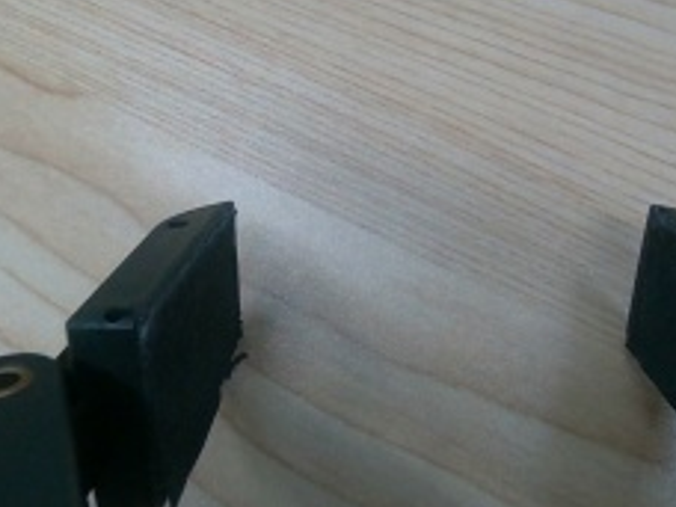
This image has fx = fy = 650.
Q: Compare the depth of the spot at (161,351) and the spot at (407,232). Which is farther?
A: the spot at (407,232)
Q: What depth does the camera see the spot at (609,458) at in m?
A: 0.10m
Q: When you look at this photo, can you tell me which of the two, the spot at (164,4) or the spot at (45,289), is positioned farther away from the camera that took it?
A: the spot at (164,4)
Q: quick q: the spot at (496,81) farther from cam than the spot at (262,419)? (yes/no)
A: yes
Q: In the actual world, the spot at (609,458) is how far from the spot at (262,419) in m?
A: 0.05m
